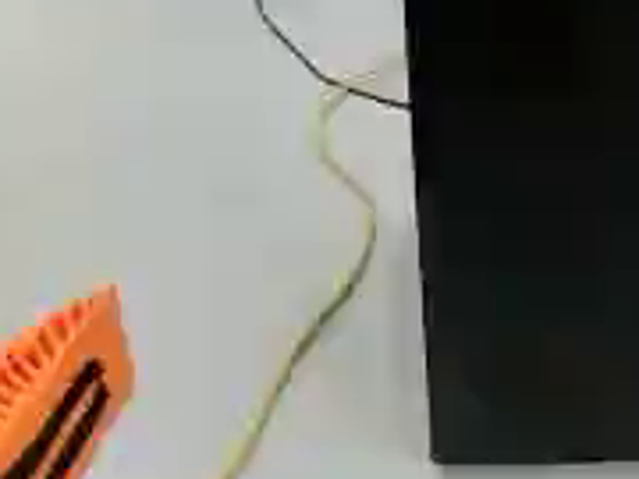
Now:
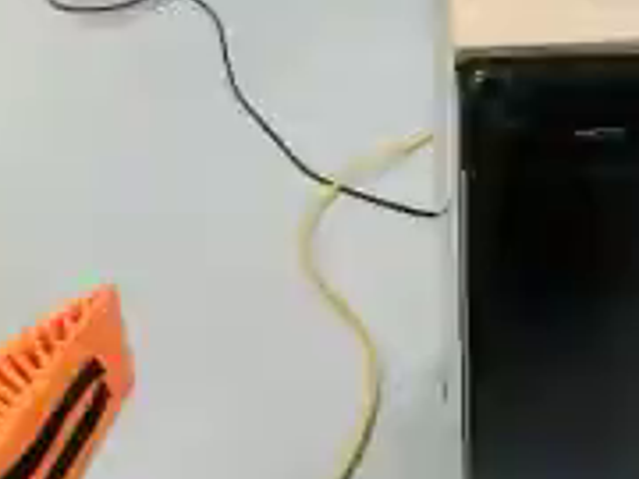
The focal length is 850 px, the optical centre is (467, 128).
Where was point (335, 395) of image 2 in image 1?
[336, 239]
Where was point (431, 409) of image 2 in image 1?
[415, 252]
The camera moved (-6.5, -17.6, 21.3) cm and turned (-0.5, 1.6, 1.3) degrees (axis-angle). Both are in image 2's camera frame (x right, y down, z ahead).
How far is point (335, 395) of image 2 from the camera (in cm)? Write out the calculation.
In image 1: (336, 239)
Lens distortion: small
Corrected for the turn = (336, 239) rotated by (0.5, -1.6, -1.3) degrees = (314, 235)
Disparity in y = 235 − 395 = -160 px
Pixels from centre = 235 − 128 = 107 px
Depth = (focal length × move down − pixels from centre × move ahead) ÷ disparity = (850 × (-17.6) − 107 × 21.3) ÷ (-160) = (-14960 − 2279.1) ÷ (-160) = -17239.1 ÷ (-160) = 107.7 cm
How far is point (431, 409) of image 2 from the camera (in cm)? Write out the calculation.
In image 1: (415, 252)
Lens distortion: small
Corrected for the turn = (415, 252) rotated by (0.5, -1.6, -1.3) degrees = (394, 246)
Disparity in y = 246 − 409 = -163 px
Pixels from centre = 246 − 128 = 118 px
Depth = (focal length × move down − pixels from centre × move ahead) ÷ disparity = (850 × (-17.6) − 118 × 21.3) ÷ (-163) = (-14960 − 2513.4) ÷ (-163) = -17473.4 ÷ (-163) = 107.2 cm
